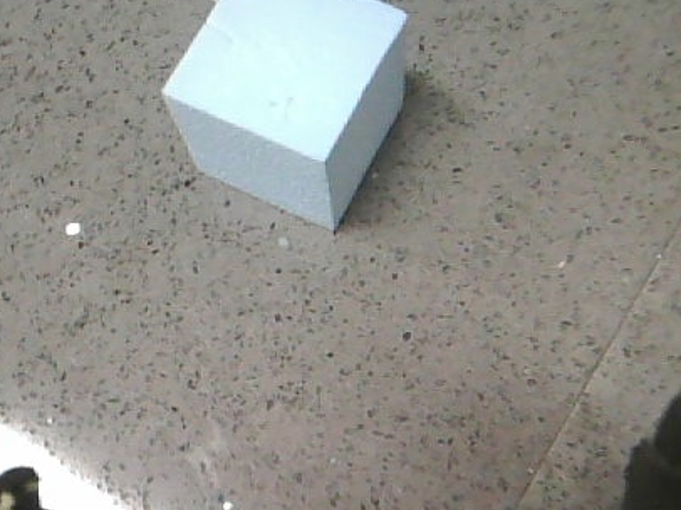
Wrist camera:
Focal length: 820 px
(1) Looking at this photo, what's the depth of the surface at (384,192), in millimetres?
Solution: The camera is 316 mm from the surface at (384,192).
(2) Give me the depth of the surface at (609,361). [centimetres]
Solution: It's 29.2 cm away.
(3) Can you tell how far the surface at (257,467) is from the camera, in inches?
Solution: Close to 11.1 in.
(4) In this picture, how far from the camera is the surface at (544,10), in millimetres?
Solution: Close to 341 mm.
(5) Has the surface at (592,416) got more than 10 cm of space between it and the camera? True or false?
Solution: True
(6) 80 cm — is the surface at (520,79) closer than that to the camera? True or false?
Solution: True
